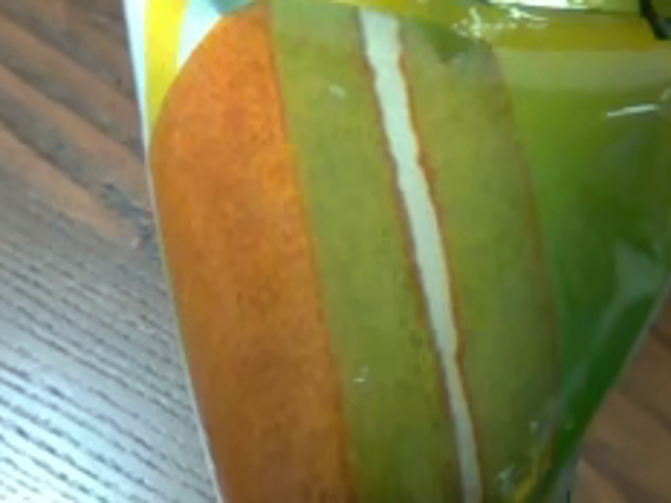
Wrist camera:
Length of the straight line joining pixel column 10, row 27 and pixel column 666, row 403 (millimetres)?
About 170 millimetres apart.
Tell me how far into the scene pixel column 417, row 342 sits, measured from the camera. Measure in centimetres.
Estimated at 6.9 centimetres.
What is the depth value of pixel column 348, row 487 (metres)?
I'd estimate 0.068 metres.
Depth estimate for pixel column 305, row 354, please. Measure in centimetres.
Approximately 6.9 centimetres.
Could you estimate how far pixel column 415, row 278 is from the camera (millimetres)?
The depth is 69 millimetres.
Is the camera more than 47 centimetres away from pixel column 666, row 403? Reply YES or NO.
NO
